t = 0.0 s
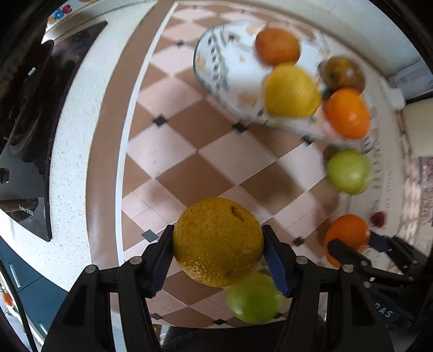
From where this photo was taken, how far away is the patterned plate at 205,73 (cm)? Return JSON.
{"answer_cm": 13.6}

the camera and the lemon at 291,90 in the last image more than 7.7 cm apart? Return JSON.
{"answer": true}

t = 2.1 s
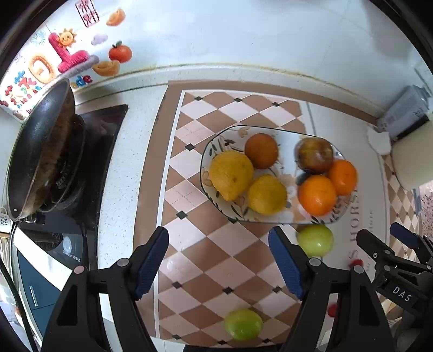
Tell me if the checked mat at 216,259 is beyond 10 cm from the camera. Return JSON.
{"answer": true}

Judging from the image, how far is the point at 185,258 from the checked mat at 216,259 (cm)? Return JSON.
{"answer_cm": 4.9}

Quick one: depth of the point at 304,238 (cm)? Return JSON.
{"answer_cm": 21.2}

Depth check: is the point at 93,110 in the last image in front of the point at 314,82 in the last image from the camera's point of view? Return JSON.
{"answer": false}

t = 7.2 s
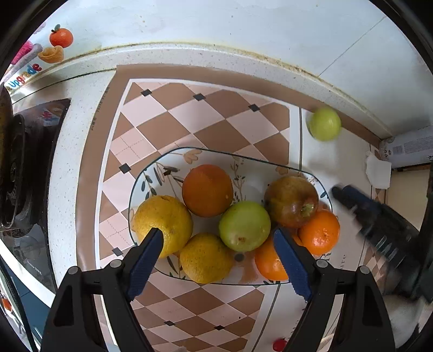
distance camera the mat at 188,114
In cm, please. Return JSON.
{"answer_cm": 21.4}

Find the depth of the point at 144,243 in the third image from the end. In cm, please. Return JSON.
{"answer_cm": 15.4}

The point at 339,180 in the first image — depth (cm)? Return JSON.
{"answer_cm": 14.2}

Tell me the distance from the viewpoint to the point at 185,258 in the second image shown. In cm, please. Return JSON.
{"answer_cm": 24.1}

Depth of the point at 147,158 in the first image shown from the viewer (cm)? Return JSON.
{"answer_cm": 15.4}

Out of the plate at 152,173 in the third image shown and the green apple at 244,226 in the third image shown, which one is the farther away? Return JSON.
{"answer": "plate"}

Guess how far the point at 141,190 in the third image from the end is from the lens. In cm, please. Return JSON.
{"answer_cm": 15.4}

